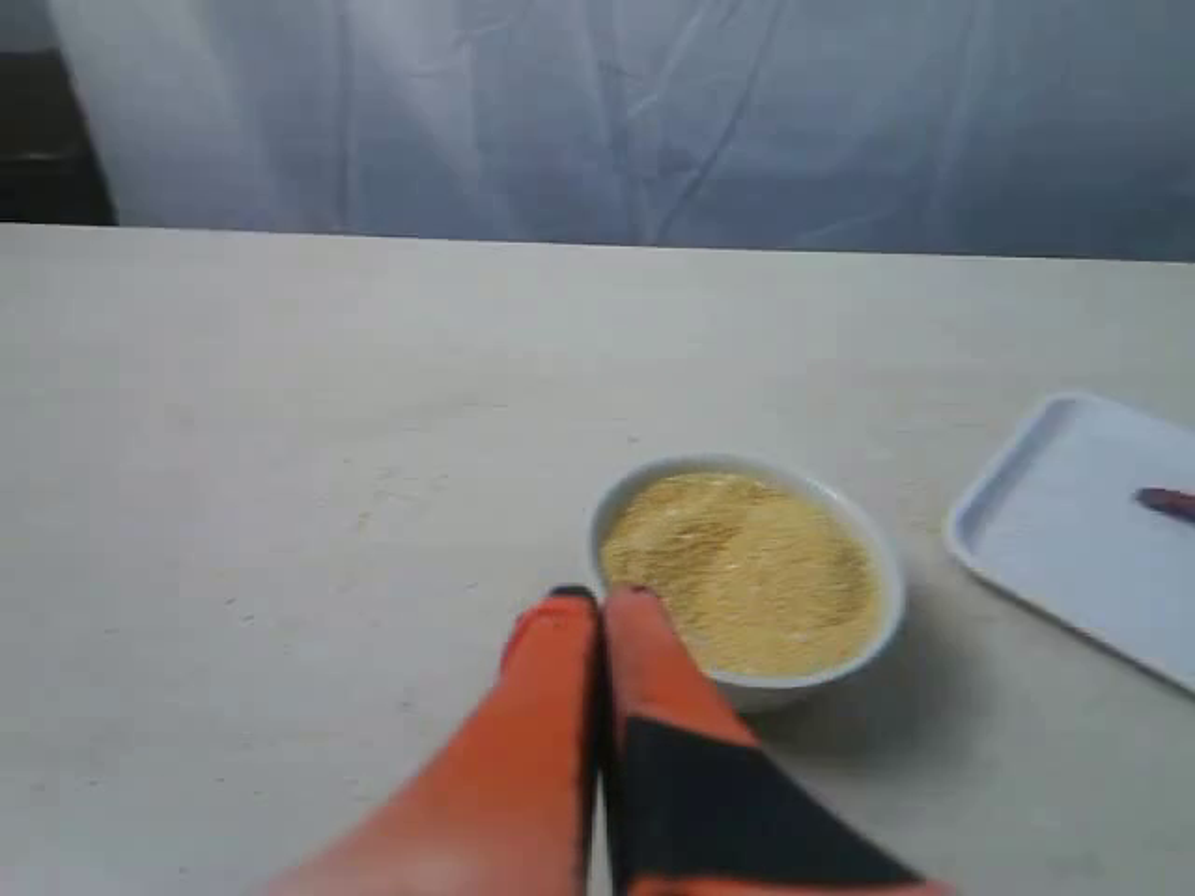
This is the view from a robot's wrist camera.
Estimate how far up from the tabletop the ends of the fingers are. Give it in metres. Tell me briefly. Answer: I'd estimate 0.228 m.
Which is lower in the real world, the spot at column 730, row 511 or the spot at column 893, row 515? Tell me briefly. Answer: The spot at column 893, row 515 is lower.
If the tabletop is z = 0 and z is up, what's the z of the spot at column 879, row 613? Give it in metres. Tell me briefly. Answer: Its height is 0.053 m.
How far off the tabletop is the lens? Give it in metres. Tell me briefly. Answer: It's 0.326 m up.
